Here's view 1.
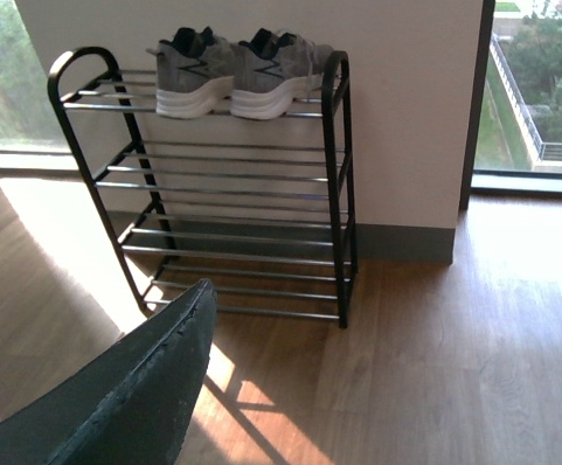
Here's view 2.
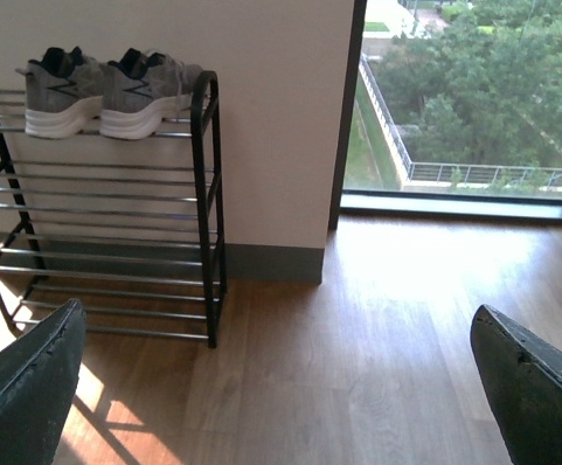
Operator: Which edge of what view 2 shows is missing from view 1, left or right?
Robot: right
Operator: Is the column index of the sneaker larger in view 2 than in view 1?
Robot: no
